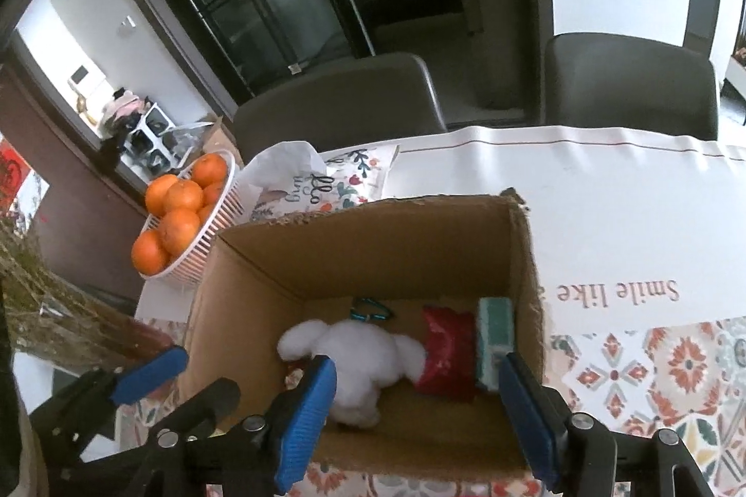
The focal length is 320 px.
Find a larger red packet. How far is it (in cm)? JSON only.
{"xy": [448, 355], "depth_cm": 24.2}
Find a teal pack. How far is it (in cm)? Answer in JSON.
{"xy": [494, 334], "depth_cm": 22.7}
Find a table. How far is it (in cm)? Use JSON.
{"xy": [643, 211], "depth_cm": 30.4}
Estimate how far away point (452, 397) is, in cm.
25.6
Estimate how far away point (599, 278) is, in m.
0.288
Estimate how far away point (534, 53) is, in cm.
99.5
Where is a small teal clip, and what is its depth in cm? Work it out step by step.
Position in the image: (370, 311)
Opposite edges: (350, 309), (392, 311)
Size in the image = √((392 - 350)² + (311 - 309)²) = 42 px
Actual size ≈ 4.4 cm
Distance from the camera = focal length × actual size / size in the image = 320 × 4.4 / 42 = 33.5 cm
